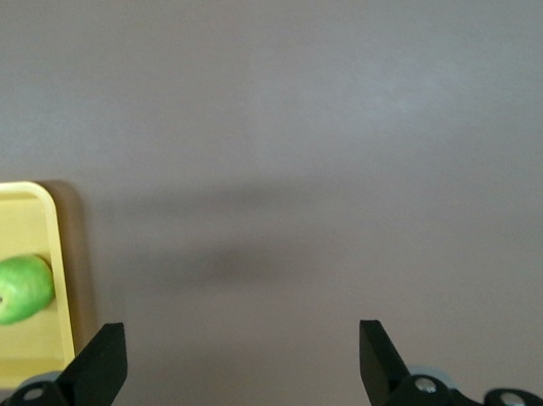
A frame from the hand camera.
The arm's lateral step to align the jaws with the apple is 27.3 centimetres to the left.
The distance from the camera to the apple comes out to 44.1 centimetres.
